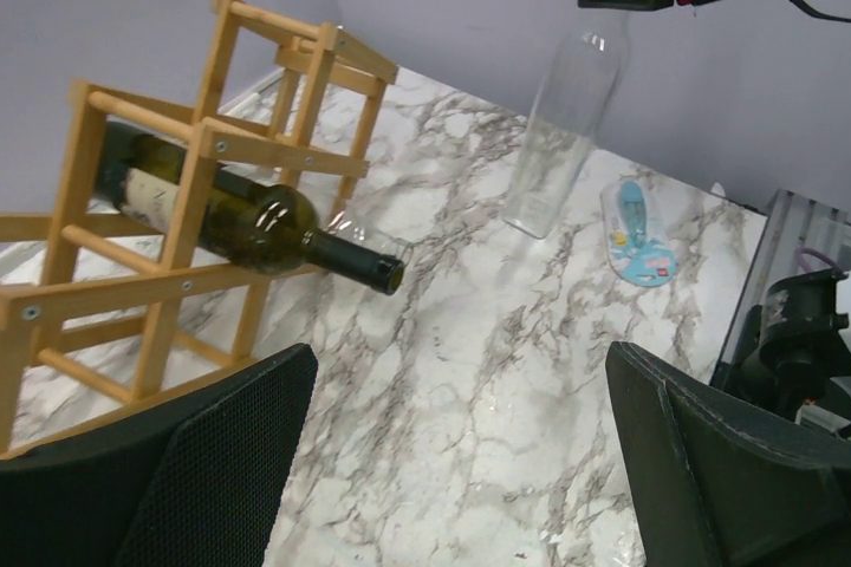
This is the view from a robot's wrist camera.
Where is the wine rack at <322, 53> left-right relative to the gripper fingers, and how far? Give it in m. 0.126 meters left
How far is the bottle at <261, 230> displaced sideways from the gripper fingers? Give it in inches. 6.3 inches left
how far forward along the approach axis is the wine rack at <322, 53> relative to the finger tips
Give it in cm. 34.5 centimeters
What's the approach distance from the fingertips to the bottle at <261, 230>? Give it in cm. 20.1 centimeters
